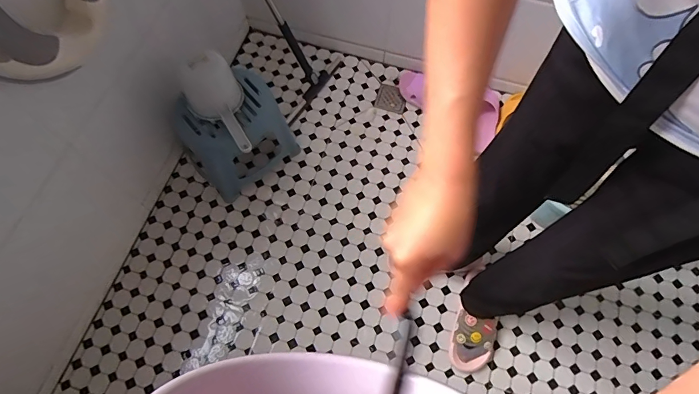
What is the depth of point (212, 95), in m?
0.93
